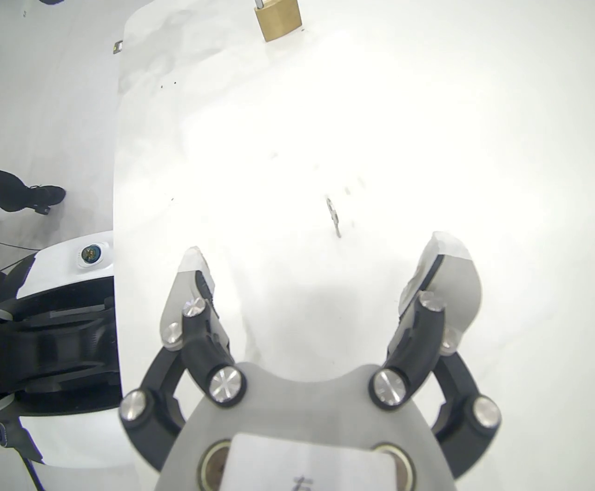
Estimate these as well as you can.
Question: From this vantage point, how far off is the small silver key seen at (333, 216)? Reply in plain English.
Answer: Along the camera's viewing axis, the small silver key seen at (333, 216) is 17.4 cm out.

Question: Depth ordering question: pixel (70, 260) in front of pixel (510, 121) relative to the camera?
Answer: no

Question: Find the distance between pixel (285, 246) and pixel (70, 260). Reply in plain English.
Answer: The distance of pixel (285, 246) from pixel (70, 260) is about 71.9 cm.

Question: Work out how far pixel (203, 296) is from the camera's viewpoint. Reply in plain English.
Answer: Looking through the camera, pixel (203, 296) is about 9.0 cm away.

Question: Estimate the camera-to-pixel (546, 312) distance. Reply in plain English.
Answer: The camera sees pixel (546, 312) at a depth of 13.5 cm.

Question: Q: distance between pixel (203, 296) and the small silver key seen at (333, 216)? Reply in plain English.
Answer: Measured point to point, pixel (203, 296) and the small silver key seen at (333, 216) are 11.3 cm apart.

